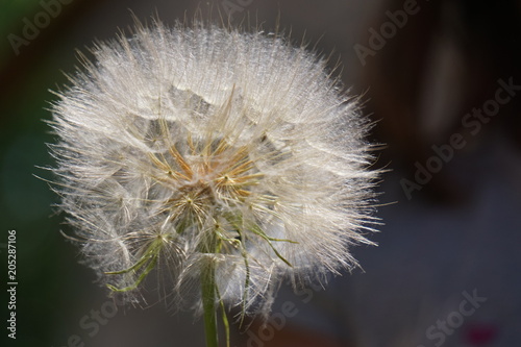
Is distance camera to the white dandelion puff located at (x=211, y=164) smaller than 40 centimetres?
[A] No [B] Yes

B

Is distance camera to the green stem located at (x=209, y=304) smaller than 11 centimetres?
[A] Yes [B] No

B

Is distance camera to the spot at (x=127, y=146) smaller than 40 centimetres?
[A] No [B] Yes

B

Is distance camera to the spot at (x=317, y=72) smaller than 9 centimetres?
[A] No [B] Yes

A

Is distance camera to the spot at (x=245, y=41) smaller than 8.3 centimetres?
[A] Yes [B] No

B

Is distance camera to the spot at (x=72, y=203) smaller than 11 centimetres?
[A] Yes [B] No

B

